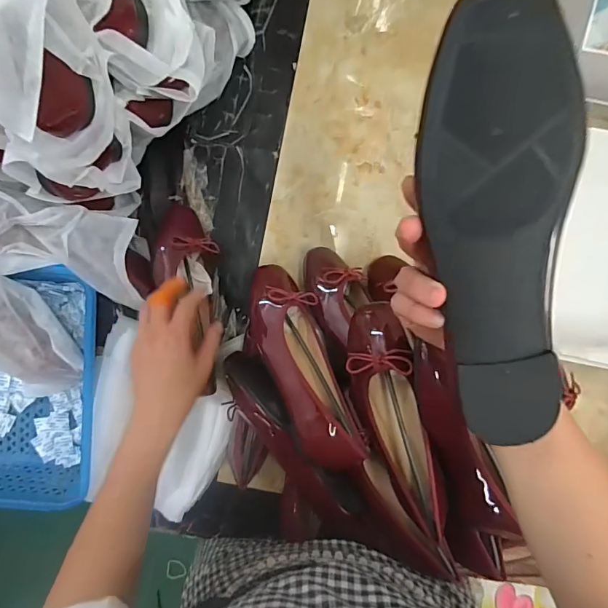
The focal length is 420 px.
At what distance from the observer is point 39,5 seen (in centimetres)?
31.4

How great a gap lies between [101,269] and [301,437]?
31.5 centimetres

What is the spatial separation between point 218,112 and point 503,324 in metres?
0.478

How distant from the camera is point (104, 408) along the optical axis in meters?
0.539

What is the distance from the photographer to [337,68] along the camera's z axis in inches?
22.97

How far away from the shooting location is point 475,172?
0.754ft

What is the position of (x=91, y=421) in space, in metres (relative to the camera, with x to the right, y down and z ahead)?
(-0.284, 0.157, 0.521)

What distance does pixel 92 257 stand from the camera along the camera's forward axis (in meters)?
0.485

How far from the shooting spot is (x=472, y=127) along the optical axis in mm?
229

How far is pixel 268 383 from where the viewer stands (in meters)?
0.496

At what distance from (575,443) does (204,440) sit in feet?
1.438

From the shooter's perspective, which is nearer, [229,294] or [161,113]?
[161,113]

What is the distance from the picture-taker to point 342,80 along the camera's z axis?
0.583 m

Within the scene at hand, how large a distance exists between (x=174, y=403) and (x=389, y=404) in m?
0.237

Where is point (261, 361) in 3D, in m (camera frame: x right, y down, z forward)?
(-0.054, 0.071, 0.503)

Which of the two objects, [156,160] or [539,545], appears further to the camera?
[156,160]

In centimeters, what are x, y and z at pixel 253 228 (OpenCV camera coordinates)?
(-7.6, -10.6, 60.3)

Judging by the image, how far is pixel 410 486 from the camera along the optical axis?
459mm

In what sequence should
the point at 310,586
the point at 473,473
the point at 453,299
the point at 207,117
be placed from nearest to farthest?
the point at 453,299
the point at 310,586
the point at 473,473
the point at 207,117

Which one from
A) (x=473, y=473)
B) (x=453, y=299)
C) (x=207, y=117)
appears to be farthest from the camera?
(x=207, y=117)

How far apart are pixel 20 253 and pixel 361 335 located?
0.427m

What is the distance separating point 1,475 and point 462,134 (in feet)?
2.266

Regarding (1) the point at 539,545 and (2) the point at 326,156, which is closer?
(1) the point at 539,545
